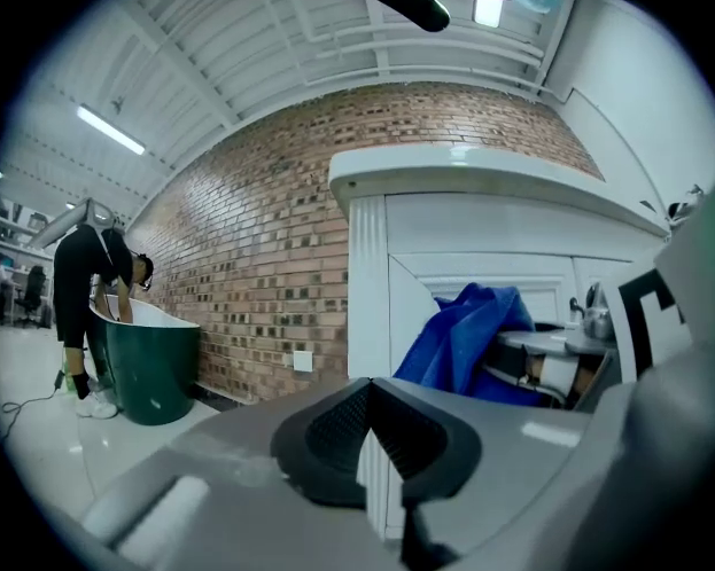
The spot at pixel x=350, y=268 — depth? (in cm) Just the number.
21.5
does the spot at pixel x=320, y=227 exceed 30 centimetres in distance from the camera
Yes
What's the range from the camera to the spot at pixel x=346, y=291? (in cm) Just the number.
69.4
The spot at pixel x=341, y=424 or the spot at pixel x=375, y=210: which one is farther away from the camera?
spot at pixel x=375, y=210
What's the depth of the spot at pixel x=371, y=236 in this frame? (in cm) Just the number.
21.7
